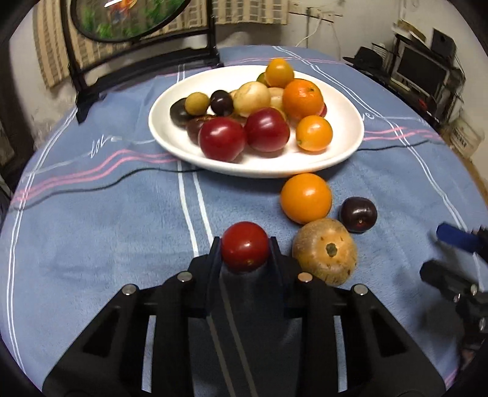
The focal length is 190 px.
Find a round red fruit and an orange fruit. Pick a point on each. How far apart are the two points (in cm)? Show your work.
Round red fruit: at (244, 248), depth ~ 10.3 cm
Orange fruit: at (305, 197), depth ~ 11.7 cm
Offset in the image plane ~ 4.9 cm
Depth offset = 11.7 - 10.3 = 1.4 cm
Straight-line distance = sqrt(offset in the image plane**2 + depth offset**2) = sqrt(4.9**2 + 1.4**2) = 5.1 cm
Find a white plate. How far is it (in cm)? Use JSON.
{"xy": [343, 116], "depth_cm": 20.3}
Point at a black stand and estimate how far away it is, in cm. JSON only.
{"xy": [207, 57], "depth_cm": 35.5}
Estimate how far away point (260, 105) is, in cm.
16.5
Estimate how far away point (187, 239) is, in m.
0.13
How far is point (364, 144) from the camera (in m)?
0.19
